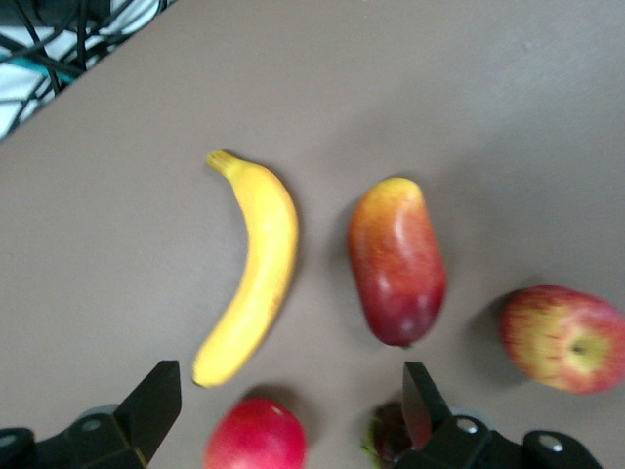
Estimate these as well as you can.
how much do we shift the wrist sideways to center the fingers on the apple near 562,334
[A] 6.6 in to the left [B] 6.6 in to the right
B
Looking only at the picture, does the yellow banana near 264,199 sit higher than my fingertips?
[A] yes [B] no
A
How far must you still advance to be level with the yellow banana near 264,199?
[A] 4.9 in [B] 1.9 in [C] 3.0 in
A
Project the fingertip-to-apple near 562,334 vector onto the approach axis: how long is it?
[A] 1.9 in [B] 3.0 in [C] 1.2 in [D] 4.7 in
B
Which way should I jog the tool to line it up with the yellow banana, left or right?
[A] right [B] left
B
